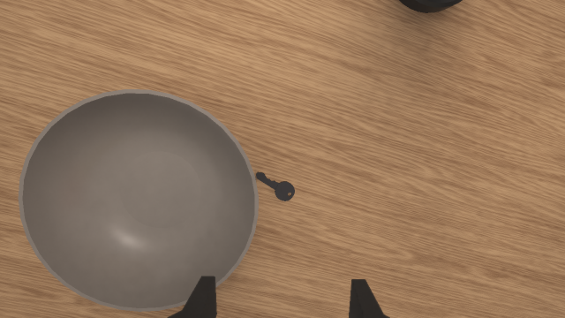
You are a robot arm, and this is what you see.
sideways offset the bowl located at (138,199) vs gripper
Left 5.5 inches.
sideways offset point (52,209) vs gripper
Left 7.6 inches.
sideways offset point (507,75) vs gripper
Right 8.9 inches.
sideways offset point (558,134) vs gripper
Right 11.5 inches.
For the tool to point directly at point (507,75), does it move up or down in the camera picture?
Up.
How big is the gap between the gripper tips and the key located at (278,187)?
Roughly 6.6 inches.
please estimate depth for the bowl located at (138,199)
Roughly 11.7 inches.
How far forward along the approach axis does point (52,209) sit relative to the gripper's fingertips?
Roughly 4.5 inches.
